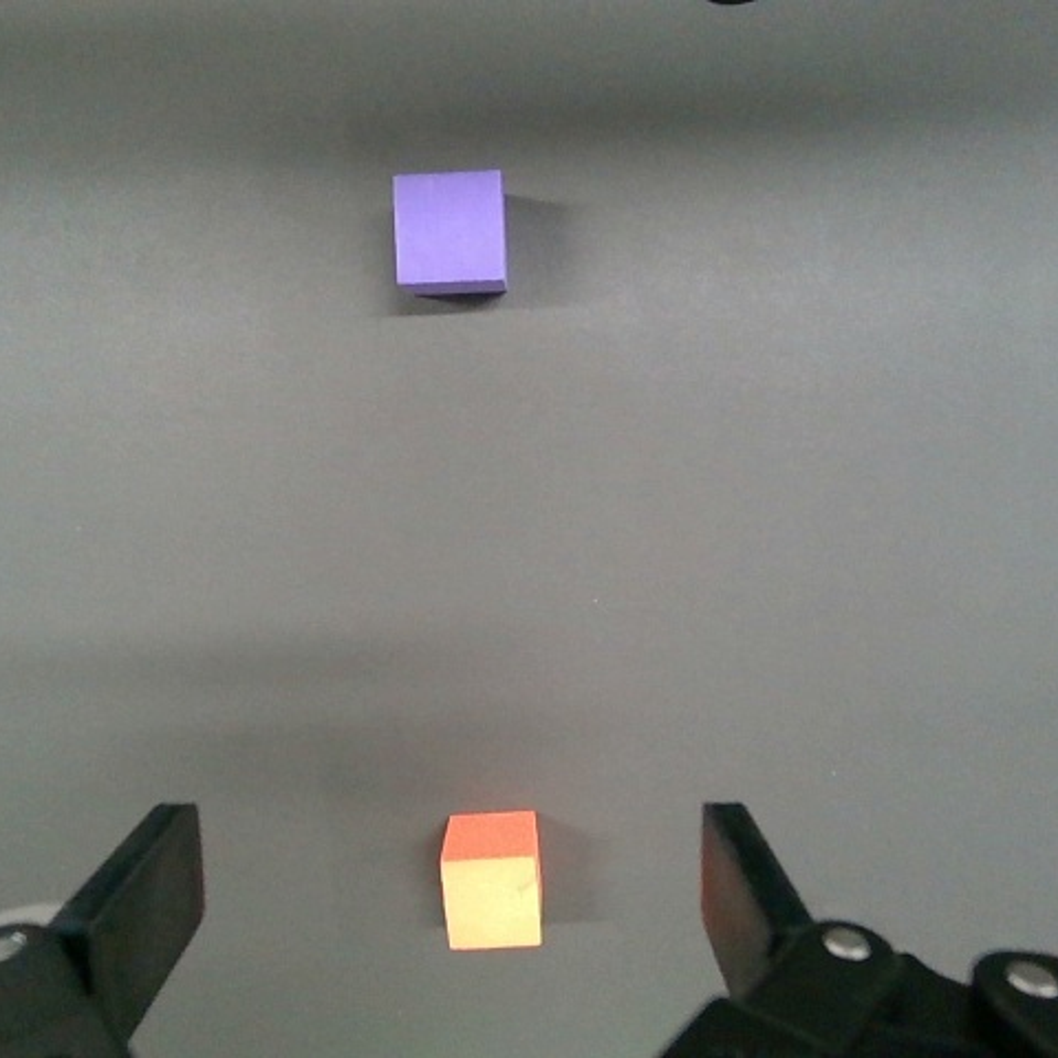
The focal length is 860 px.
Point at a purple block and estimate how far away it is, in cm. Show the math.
Position in the image: (448, 214)
Endpoints: (447, 172), (452, 293)
Size in pixels = √((452 − 447)² + (293 − 172)²) = 121 px
True size ≈ 6.6 cm
Depth = focal length × true size ÷ size in pixels = 860 × 6.6 ÷ 121 = 46.9 cm
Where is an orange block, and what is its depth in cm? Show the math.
Position in the image: (492, 880)
Endpoints: (488, 815), (495, 947)
Size in pixels = √((495 − 488)² + (947 − 815)²) = 132 px
True size ≈ 8.3 cm
Depth = focal length × true size ÷ size in pixels = 860 × 8.3 ÷ 132 = 54.1 cm
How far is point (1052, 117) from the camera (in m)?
0.506
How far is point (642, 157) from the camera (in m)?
0.522
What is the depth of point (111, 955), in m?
0.118
